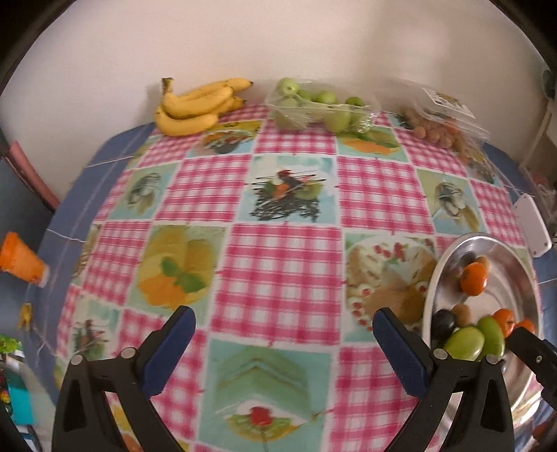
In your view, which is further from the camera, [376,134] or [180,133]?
[180,133]

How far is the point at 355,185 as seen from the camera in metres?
0.256

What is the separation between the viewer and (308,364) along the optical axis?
166mm

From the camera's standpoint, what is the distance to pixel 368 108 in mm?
265

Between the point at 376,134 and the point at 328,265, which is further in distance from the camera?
the point at 376,134

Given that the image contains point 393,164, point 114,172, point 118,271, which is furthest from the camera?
point 114,172

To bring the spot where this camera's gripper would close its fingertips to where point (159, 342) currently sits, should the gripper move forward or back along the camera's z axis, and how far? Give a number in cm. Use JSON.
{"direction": "back", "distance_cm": 5.9}

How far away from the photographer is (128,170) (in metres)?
0.333

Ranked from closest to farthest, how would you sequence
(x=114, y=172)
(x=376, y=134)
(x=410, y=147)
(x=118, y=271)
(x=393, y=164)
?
1. (x=118, y=271)
2. (x=393, y=164)
3. (x=410, y=147)
4. (x=376, y=134)
5. (x=114, y=172)

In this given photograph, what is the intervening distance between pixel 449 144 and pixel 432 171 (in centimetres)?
12.0

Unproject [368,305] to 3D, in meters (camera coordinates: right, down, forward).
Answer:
(0.083, 0.058, 0.187)

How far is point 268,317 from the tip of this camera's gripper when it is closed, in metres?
0.069

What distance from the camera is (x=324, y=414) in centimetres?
14.0

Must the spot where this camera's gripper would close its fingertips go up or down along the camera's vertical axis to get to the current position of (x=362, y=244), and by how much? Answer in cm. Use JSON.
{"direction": "up", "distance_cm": 3.4}

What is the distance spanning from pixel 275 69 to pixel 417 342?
1.579 ft

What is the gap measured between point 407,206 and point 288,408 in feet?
0.859

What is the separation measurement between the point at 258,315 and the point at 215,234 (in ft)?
0.348

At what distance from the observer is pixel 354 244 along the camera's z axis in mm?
217

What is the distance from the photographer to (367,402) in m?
0.141

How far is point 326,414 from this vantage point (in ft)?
0.458

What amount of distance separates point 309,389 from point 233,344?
80mm

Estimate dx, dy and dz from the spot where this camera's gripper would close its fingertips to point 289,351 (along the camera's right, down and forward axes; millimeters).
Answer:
(6, 60, 43)

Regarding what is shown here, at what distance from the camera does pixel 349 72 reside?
314mm

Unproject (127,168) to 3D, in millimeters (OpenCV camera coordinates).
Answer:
(-320, -158, 338)

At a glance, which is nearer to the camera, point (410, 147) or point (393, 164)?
point (393, 164)

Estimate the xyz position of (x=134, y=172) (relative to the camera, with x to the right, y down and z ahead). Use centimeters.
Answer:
(-28.5, -14.0, 32.5)

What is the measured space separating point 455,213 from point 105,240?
1.716 feet
